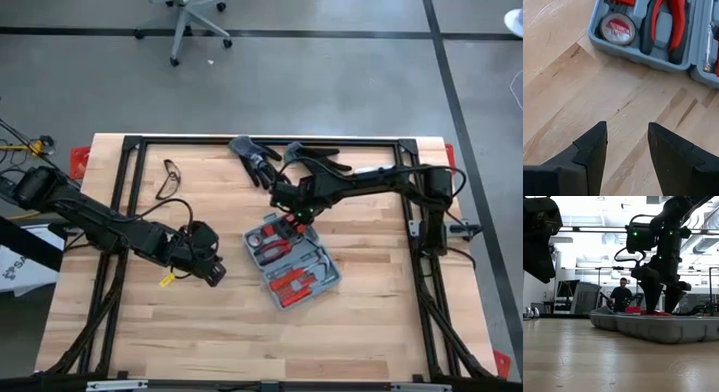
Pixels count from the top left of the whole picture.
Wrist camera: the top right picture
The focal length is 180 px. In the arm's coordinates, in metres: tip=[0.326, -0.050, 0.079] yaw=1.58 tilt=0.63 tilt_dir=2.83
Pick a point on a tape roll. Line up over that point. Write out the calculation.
Tape roll: at (617, 28)
Spot straight below the gripper: (603, 136)
Error right in the image ≈ 0.013 m
Error up in the image ≈ 0.118 m
Image right, in the arm's axes = (cos(yaw), sin(yaw)) = (cos(1.58), sin(1.58)) = (-0.009, 1.000)
Image up, in the arm's axes = (-sin(yaw), cos(yaw)) = (-1.000, -0.009)
Move = error right * image right + error up * image up = 0.013 * (-0.009, 1.000) + 0.118 * (-1.000, -0.009) = (-0.118, 0.012) m
New position = tip + move = (0.326, -0.050) + (-0.118, 0.012) = (0.208, -0.038) m
Distance to move = sqrt((-0.118)^2 + 0.012^2) = 0.119 m
Lined up to begin with (within 0.02 m)? 0.119 >= 0.02, so no
